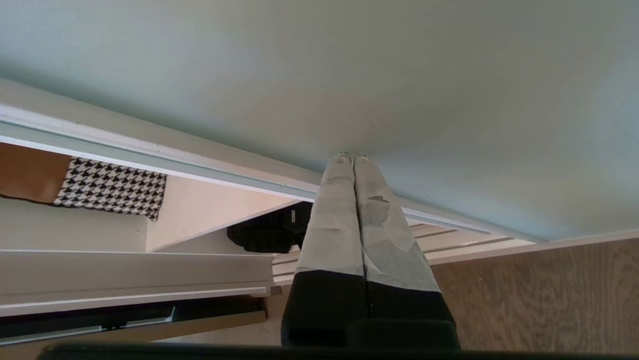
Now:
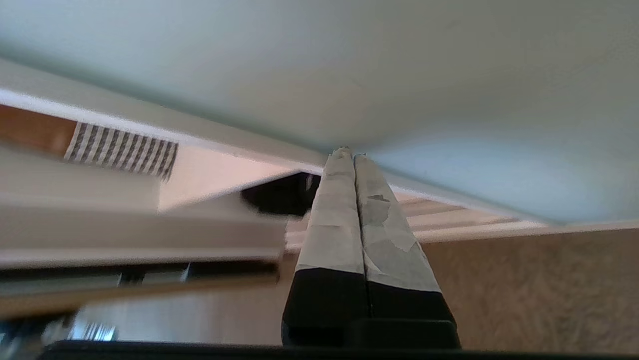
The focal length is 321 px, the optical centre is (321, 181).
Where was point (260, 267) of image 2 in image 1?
[248, 303]
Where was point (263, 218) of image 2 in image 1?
[250, 253]
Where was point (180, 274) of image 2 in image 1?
[166, 315]
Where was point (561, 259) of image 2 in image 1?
[532, 276]
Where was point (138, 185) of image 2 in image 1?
[125, 226]
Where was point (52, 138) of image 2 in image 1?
[44, 183]
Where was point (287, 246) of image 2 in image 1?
[275, 279]
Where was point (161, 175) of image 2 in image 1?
[150, 214]
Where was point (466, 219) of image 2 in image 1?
[443, 244]
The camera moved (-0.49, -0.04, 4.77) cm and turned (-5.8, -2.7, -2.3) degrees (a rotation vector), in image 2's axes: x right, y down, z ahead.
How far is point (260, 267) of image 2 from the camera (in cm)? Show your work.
Same point in image 1: (248, 303)
Lens distortion: small
Without the rotation = (248, 303) rotated by (5.8, 2.7, 2.3) degrees = (262, 264)
Disparity in y = 264 - 267 = -3 px, too small to triangulate
Depth: about 128.1 cm
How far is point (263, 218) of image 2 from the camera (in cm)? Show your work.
Same point in image 1: (250, 253)
Lens distortion: small
Without the rotation = (250, 253) rotated by (5.8, 2.7, 2.3) degrees = (265, 217)
Disparity in x = 265 - 263 = 2 px, too small to triangulate
Depth: about 113.3 cm
